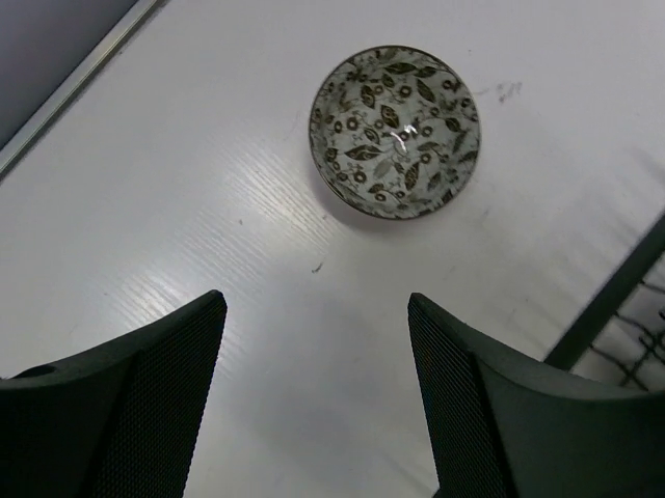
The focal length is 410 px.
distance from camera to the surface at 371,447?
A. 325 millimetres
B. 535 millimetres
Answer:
A
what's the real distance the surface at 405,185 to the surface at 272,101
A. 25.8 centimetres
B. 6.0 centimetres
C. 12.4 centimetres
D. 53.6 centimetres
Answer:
C
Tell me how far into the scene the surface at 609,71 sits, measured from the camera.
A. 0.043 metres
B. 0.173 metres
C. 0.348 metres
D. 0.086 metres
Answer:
C
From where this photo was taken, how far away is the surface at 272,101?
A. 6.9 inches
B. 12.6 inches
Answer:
B
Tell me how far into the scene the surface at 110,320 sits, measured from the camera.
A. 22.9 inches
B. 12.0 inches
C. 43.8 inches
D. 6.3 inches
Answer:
B
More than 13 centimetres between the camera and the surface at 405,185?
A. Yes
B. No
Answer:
A
